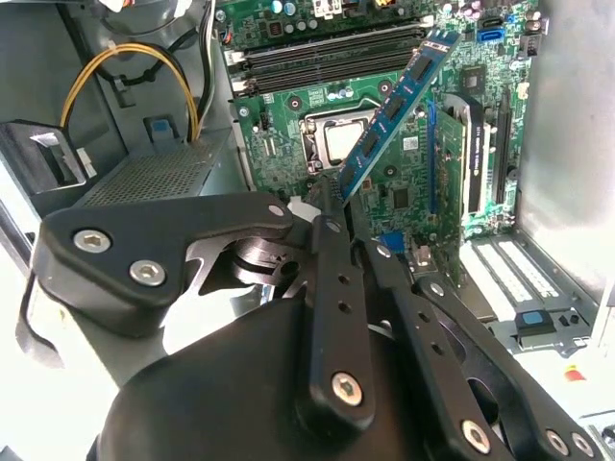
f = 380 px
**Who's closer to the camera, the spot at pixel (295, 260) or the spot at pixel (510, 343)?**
the spot at pixel (295, 260)

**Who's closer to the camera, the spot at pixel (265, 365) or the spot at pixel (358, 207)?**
the spot at pixel (265, 365)

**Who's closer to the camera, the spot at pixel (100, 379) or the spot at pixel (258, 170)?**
the spot at pixel (100, 379)

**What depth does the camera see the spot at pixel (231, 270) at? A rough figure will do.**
approximately 11 cm

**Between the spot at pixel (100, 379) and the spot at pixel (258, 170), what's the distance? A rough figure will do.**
approximately 29 cm

